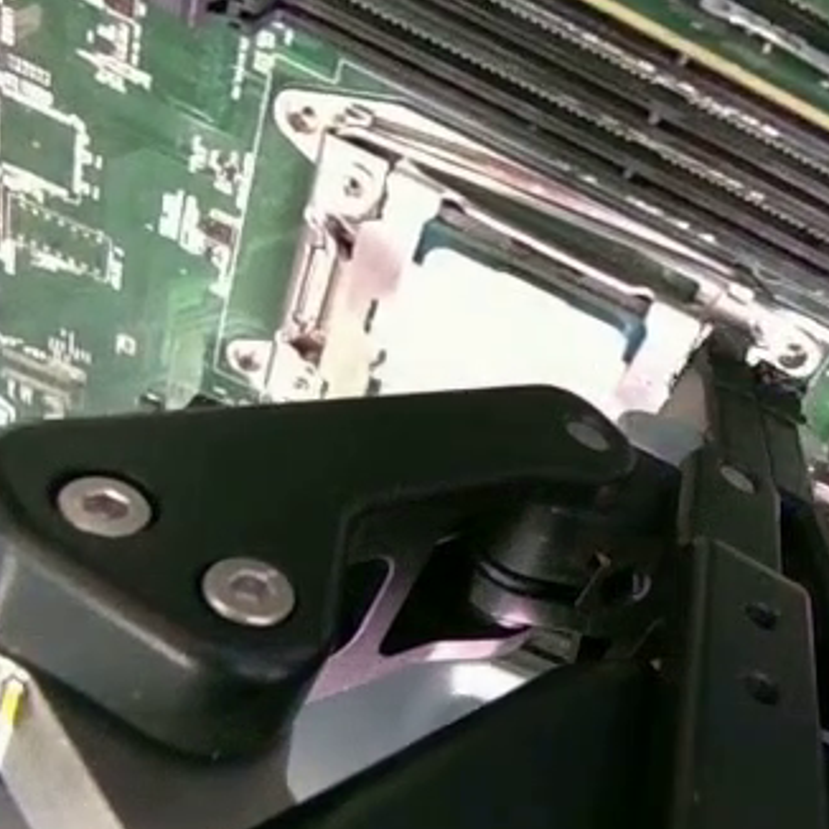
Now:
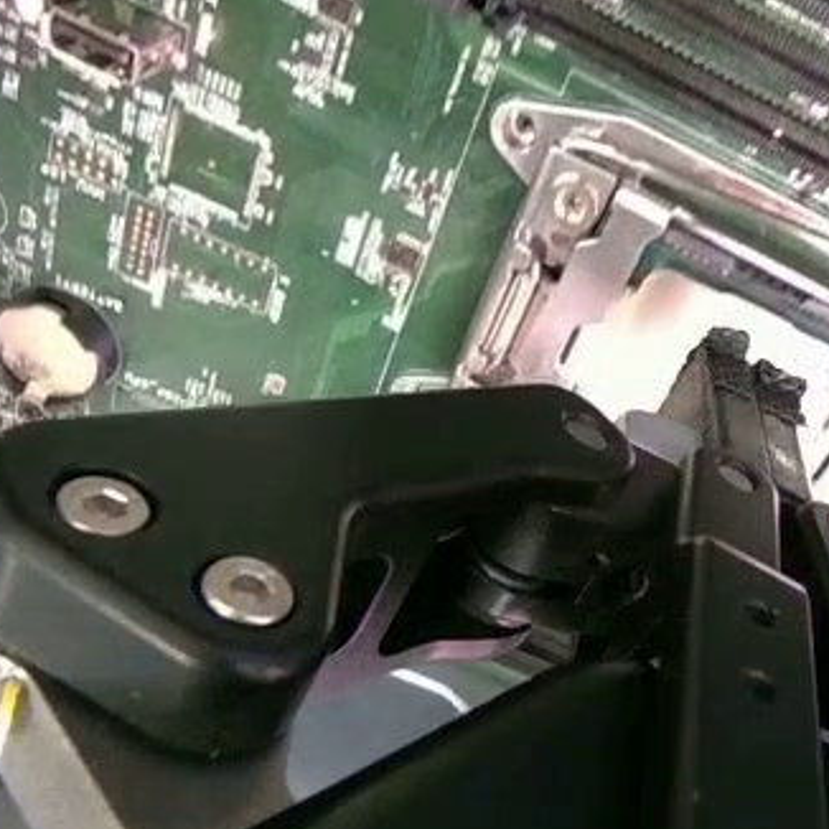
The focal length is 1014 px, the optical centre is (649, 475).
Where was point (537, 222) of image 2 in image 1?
[325, 203]
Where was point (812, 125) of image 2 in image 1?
[566, 114]
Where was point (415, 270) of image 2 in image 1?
[232, 243]
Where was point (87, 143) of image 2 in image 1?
out of view
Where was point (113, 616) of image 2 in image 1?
on the gripper
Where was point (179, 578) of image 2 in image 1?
on the gripper
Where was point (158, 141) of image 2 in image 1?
out of view
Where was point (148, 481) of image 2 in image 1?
on the gripper
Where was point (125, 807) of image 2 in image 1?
on the gripper
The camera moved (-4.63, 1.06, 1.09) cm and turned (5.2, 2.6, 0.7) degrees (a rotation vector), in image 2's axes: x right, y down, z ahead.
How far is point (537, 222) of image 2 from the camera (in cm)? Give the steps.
Same point in image 1: (325, 203)
Lens distortion: small
With the camera's turn undone = (325, 203) rotated by (-5.2, -2.6, -0.7) degrees = (278, 300)
Parallax in x = 278 − 537 = -259 px
Pixels from centre = 278 − 649 = -371 px
Depth = (focal length × move right − pixels from centre × move ahead) / parallax = (1014 × (-4.63) − (-371) × 1.09) / (-259) = (-4694.82 − (-404.39)) / (-259) = -4290.43 / (-259) = 16.6 cm
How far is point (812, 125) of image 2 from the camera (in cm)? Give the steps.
Same point in image 1: (566, 114)
Lens distortion: small
With the camera's turn undone = (566, 114) rotated by (-5.2, -2.6, -0.7) degrees = (519, 215)
Parallax in x = 519 − 812 = -293 px
Pixels from centre = 519 − 649 = -130 px
Depth = (focal length × move right − pixels from centre × move ahead) / parallax = (1014 × (-4.63) − (-130) × 1.09) / (-293) = (-4694.82 − (-141.7)) / (-293) = -4553.12 / (-293) = 15.5 cm
